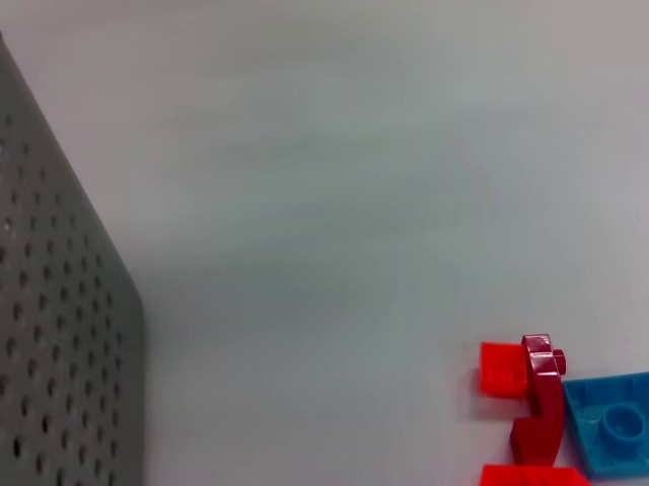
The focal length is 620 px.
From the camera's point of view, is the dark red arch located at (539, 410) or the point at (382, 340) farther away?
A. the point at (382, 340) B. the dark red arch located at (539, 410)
A.
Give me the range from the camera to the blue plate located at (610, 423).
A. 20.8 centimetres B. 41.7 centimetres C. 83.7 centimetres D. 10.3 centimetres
A.
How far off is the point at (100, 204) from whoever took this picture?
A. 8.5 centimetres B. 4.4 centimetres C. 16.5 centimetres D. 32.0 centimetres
D.
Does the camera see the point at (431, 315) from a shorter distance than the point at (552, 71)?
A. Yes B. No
A.
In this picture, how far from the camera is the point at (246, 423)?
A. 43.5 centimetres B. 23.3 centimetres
B.
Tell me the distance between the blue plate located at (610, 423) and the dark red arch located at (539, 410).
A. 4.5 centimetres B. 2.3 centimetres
B.
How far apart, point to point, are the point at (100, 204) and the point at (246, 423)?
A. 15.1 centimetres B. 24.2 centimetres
A.
